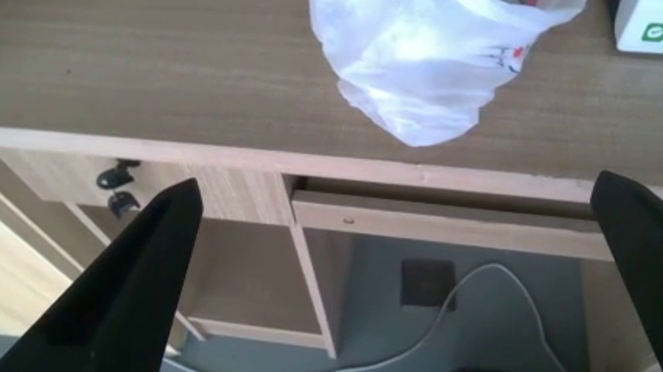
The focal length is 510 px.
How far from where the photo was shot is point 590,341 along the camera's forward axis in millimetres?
992

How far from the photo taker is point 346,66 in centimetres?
37.4

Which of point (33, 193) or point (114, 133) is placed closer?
point (114, 133)

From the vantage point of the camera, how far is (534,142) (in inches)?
15.98

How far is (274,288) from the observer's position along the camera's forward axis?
99.7 centimetres

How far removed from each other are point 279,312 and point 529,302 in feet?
1.775

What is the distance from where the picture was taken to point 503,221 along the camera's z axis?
0.480 meters

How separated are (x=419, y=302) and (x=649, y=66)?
73.3 centimetres

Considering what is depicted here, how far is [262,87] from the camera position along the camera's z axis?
1.503 ft

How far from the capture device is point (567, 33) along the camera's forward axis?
479 mm

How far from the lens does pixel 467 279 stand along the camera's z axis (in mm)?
1109

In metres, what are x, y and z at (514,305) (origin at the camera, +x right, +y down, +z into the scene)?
(0.398, 0.261, 1.066)

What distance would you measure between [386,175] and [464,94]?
8.8 centimetres

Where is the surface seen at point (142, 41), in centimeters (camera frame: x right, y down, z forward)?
(-18.2, -14.0, 50.5)

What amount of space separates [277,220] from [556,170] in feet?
0.937

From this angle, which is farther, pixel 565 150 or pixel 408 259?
pixel 408 259

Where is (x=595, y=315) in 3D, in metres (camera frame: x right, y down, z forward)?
(0.536, 0.262, 0.988)

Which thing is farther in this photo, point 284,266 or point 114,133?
point 284,266

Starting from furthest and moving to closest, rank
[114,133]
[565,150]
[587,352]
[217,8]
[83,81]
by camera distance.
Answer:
[587,352] > [217,8] > [83,81] > [114,133] > [565,150]

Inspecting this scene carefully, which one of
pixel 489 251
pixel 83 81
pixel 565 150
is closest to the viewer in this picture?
pixel 565 150

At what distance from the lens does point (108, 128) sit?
442 mm

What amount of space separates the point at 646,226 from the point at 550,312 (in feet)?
3.488

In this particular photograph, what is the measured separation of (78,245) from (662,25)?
0.725 metres
